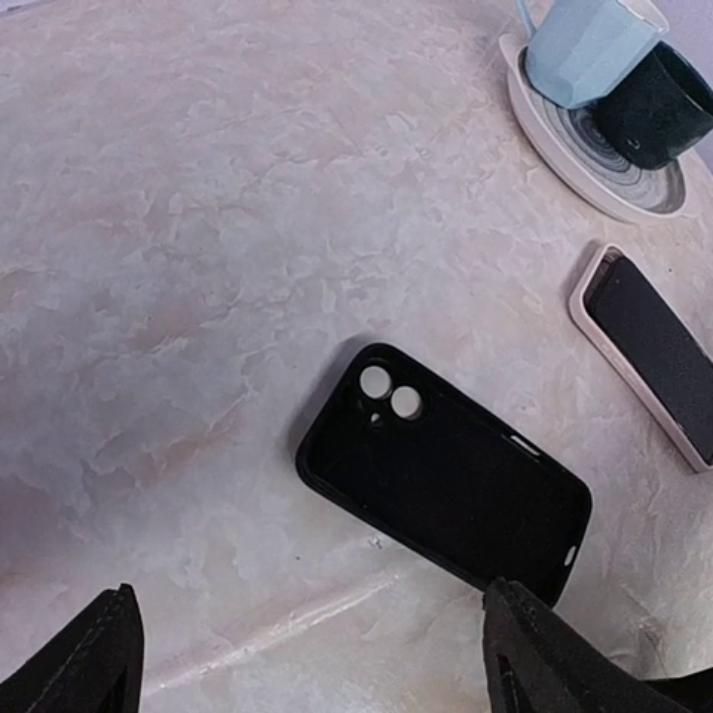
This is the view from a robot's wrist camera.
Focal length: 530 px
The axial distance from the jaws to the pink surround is 194 mm.
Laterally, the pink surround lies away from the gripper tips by 224 mm right.
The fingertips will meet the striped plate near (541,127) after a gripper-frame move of 165 mm right, 92 mm up and 291 mm forward.
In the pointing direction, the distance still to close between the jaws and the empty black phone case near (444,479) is 124 mm.
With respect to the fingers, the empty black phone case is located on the right.
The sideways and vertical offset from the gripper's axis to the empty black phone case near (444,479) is 65 mm right and 67 mm down.
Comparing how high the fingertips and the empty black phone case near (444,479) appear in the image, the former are lower.
